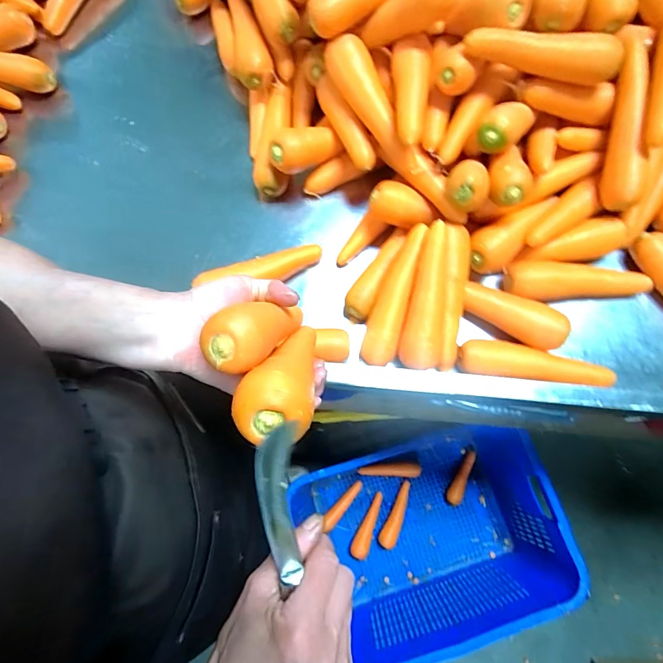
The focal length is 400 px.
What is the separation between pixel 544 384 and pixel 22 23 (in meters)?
0.92

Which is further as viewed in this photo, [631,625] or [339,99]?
[631,625]

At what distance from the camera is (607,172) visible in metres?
0.46

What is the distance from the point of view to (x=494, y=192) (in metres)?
0.43

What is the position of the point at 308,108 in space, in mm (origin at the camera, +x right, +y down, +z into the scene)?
(-34, -329, 584)

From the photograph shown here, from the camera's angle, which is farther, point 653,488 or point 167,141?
point 653,488

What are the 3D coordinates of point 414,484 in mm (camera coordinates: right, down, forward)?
(245, 453, 1174)

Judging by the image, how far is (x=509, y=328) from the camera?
0.48m

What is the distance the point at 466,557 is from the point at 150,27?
1.41m

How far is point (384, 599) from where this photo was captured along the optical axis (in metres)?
1.07

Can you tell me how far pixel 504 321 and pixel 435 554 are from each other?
917mm

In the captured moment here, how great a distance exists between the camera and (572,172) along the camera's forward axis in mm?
502

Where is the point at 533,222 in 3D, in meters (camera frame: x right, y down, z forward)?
(0.245, -0.132, 0.477)

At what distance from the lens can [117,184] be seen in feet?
1.92

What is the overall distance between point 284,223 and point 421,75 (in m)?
0.25

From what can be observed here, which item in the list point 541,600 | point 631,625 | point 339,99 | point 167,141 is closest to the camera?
point 339,99

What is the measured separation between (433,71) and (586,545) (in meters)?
1.32

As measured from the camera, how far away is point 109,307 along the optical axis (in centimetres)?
27.6

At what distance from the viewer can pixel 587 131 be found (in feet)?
1.61

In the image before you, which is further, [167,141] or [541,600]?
[541,600]

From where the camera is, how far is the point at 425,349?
0.45 m

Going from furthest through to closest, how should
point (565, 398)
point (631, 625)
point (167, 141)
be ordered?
1. point (631, 625)
2. point (167, 141)
3. point (565, 398)

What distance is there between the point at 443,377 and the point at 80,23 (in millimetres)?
825
